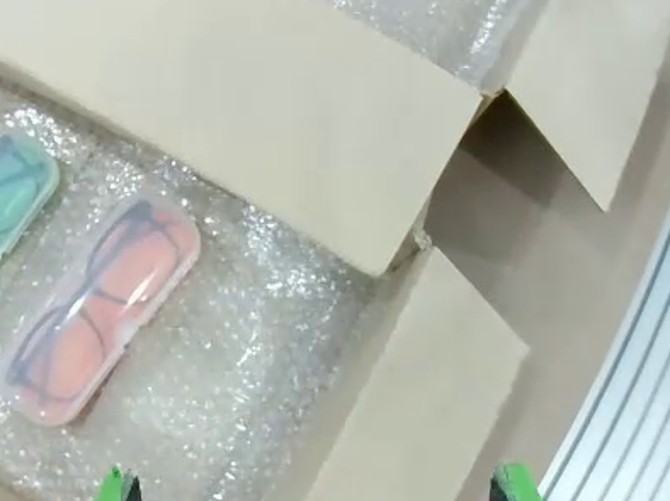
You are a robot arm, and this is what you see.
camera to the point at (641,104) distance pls Roughly 43cm from the viewpoint.
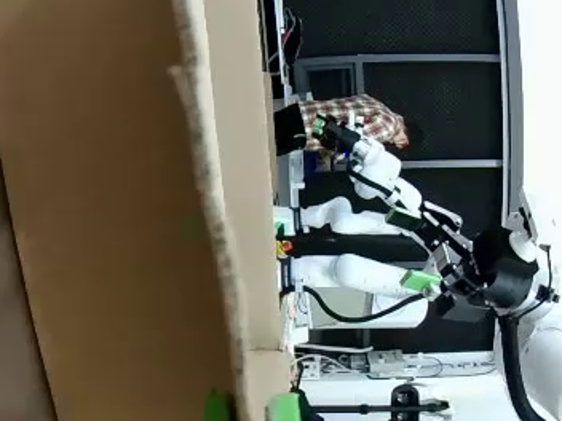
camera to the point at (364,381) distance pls Roughly 478cm from the viewpoint.
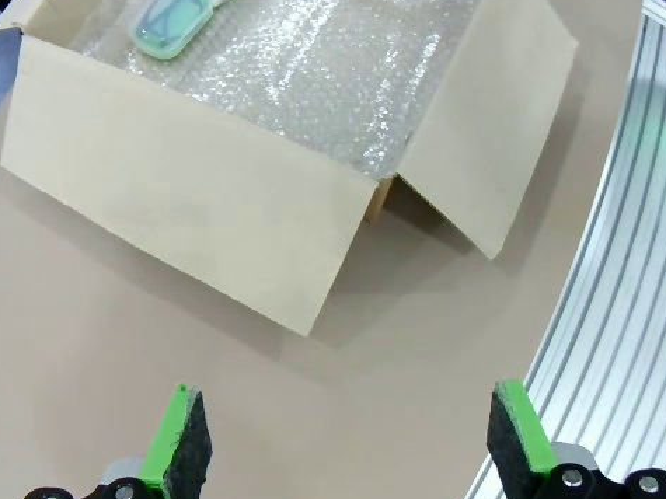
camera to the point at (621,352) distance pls Roughly 54cm from the viewpoint.
